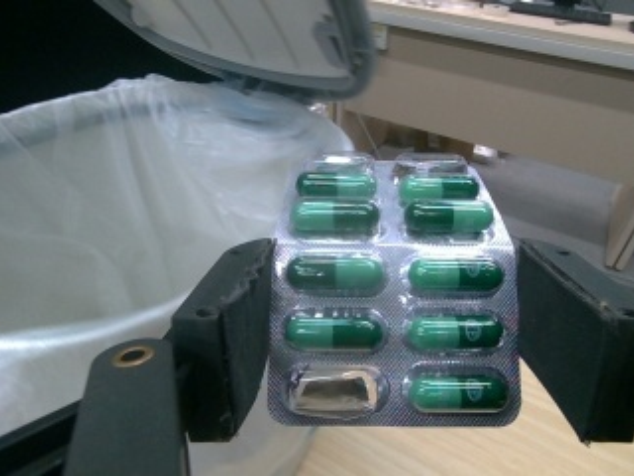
[INFO] the blister pack seen at column 391, row 292 distance from lens: 0.10 m.
[INFO] viewer distance to the liner seen at column 62, row 227: 0.28 m.
[INFO] point column 494, row 397-point column 220, row 209 closer to camera: Point column 494, row 397.
[INFO] point column 68, row 252 distance from viewpoint: 0.29 m.
